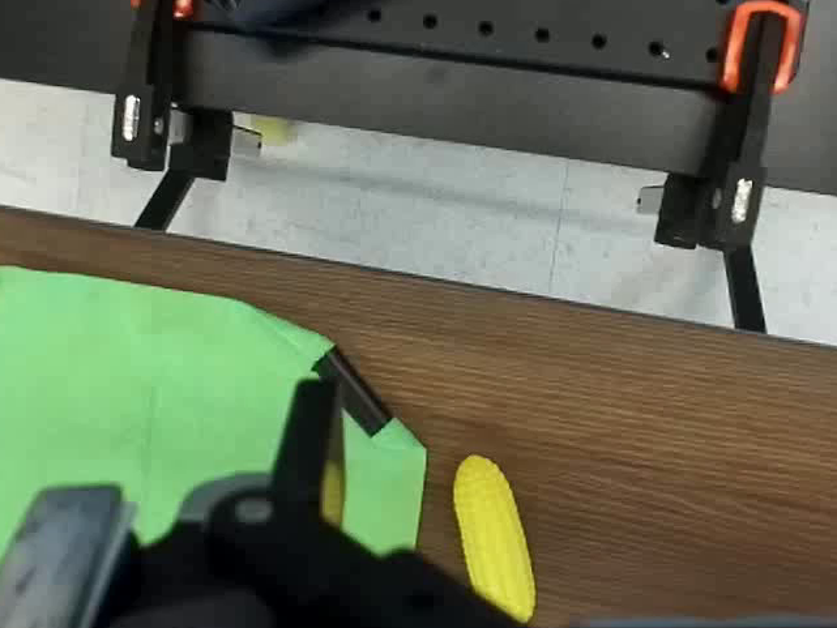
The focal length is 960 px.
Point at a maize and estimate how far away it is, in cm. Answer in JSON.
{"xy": [494, 532], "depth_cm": 47.9}
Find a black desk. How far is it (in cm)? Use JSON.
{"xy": [470, 95], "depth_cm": 50.7}
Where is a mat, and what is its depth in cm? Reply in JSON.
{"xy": [92, 409], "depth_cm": 53.0}
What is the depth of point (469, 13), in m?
0.497
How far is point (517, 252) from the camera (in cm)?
122.5
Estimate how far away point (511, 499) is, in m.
0.487
